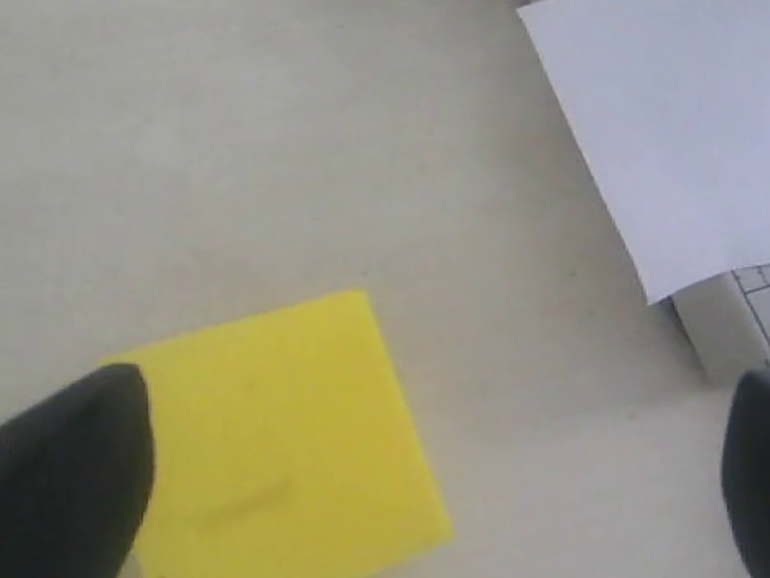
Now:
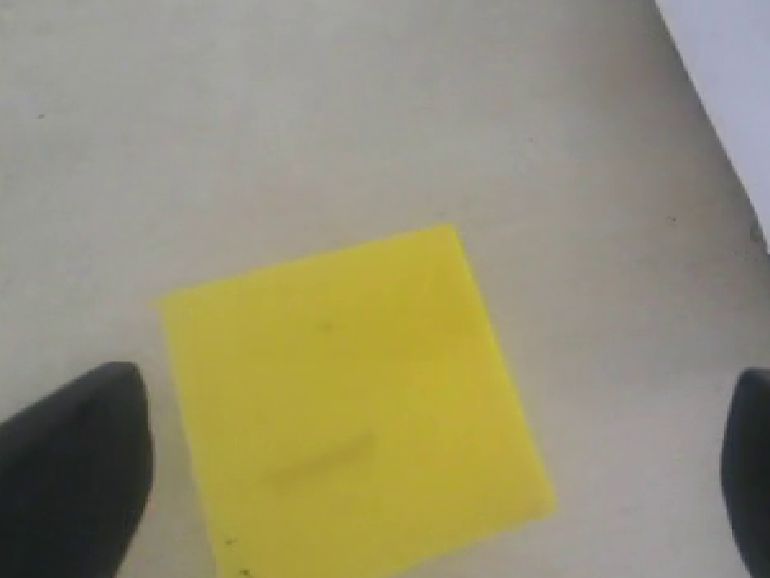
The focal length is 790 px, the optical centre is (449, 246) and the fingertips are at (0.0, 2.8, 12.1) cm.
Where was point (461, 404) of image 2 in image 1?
[367, 450]
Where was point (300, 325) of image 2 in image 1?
[225, 384]
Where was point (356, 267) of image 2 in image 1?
[274, 332]
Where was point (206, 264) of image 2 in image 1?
[140, 327]
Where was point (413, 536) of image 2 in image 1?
[323, 566]
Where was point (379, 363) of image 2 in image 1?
[296, 416]
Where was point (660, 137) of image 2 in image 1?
[558, 199]
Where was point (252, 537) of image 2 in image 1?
[182, 574]
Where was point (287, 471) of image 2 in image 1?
[213, 515]
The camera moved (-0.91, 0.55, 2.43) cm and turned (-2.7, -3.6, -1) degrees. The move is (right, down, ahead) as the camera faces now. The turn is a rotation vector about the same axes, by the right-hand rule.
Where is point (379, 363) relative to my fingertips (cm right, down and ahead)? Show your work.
Match in image 1: (296, 416)
Lens distortion: small
Without the rotation = (296, 416) rotated by (2.7, 3.6, 1) degrees = (346, 374)
Shift in x = 346 - 379 = -33 px
Pixels from centre = 346 - 449 = -103 px
Depth = (focal length · move right - pixels from centre · move ahead) / shift = (790 · (-0.91) - (-103) · 2.43) / (-33) = (-718.9 - (-250.29)) / (-33) = -468.61 / (-33) = 14.2 cm
Right of the camera = (x - centre x) · depth / focal length = (379 - 449) · 14.2 / 790 = -1.3 cm
Down from the camera = (y - centre y) · depth / focal length = (363 - 246) · 14.2 / 790 = 2.1 cm
Offset = (right, down, depth) - fingertips = (-1.3, 2.1, 14.2) - (0.0, 2.8, 12.1) = (-1.3, -0.7, 2.1) cm
Between the fingers? no
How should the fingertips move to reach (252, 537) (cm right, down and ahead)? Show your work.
Match in image 1: (182, 574)
Lens distortion: small, but the shift is too small to rely on once the turn is undone
Depth by eye ≈ 13.4 cm
Right of the camera = (x - centre x) · depth / focal length = (252 - 449) · 13.4 / 790 = -3.3 cm
Down from the camera = (y - centre y) · depth / focal length = (537 - 246) · 13.4 / 790 = 4.9 cm
Offset = (right, down, depth) - fingertips = (-3.3, 4.9, 13.4) - (0.0, 2.8, 12.1) = (-3.3, 2.1, 1.3) cm
Between the fingers? no
